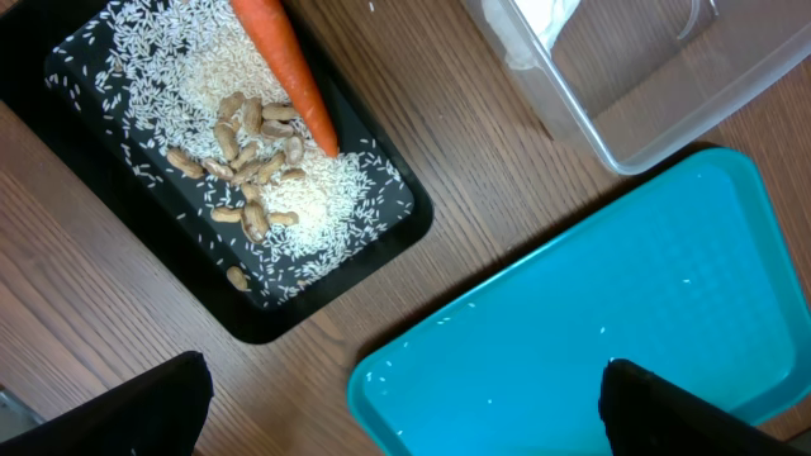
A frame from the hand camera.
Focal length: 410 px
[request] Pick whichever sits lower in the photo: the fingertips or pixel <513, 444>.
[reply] Pixel <513, 444> is lower in the photo.
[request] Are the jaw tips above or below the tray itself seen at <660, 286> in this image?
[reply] In the image, the jaw tips are below the tray itself seen at <660, 286>.
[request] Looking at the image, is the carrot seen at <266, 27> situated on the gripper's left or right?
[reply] For the carrot seen at <266, 27>, it's left.
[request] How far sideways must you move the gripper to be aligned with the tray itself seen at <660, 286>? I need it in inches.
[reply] From here, 9.5 in right.
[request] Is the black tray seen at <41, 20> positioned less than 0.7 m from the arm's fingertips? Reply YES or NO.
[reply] YES
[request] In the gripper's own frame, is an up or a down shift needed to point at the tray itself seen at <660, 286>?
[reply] Shift down.
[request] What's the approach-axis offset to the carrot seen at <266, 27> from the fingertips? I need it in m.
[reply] Around 0.233 m to go.
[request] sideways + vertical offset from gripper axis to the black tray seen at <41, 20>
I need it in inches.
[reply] Move 9.6 in left and 3.0 in up.
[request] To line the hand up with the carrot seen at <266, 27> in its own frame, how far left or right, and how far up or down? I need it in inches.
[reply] Move the gripper 3.7 in left and 2.9 in up.
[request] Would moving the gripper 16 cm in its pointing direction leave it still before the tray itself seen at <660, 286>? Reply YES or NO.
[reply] YES
